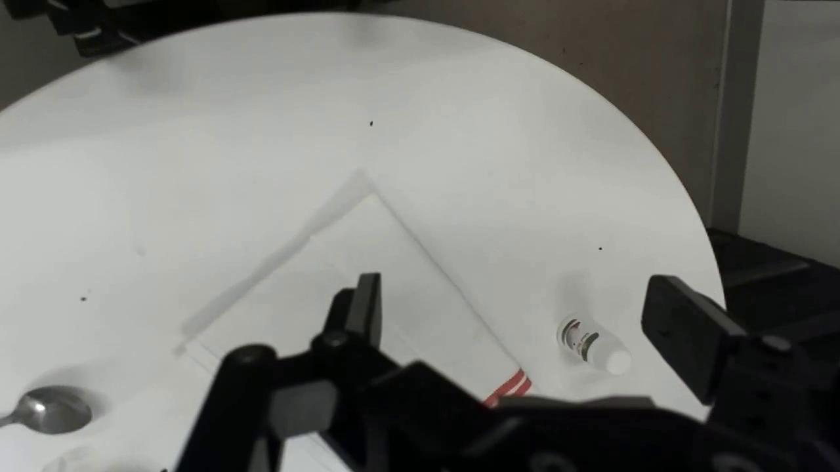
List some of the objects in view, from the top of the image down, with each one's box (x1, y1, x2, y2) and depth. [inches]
- white folded cloth: [187, 192, 531, 404]; 17.6 in
- small white bottle: [556, 313, 632, 375]; 18.6 in
- metal spoon: [0, 386, 92, 435]; 14.8 in

